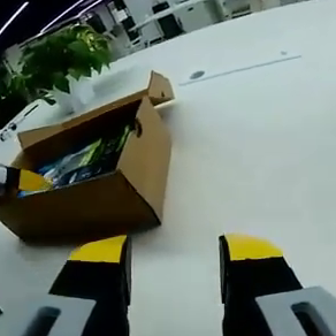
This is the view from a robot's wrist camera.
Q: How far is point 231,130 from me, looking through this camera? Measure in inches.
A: around 13.2 inches
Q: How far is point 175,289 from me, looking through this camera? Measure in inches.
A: around 8.0 inches
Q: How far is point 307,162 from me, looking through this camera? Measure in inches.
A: around 9.2 inches
